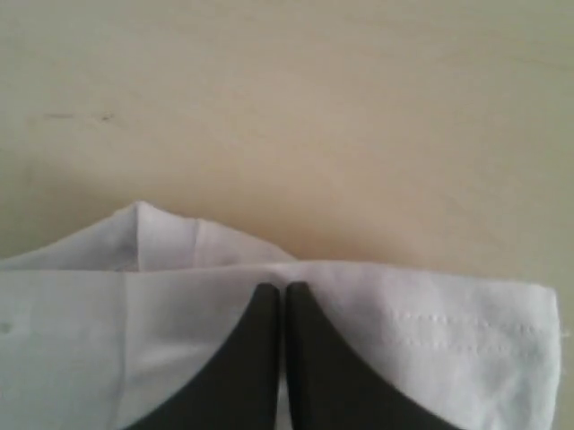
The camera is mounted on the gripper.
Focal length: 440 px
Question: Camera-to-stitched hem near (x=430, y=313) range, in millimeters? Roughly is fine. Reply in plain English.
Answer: Looks like 122 millimeters.

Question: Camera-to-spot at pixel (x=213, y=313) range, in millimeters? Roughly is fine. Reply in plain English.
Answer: Looks like 128 millimeters.

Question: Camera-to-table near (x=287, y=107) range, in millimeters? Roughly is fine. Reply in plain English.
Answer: Looks like 150 millimeters.

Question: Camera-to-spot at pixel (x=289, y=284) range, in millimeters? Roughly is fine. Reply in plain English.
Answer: Looks like 115 millimeters.

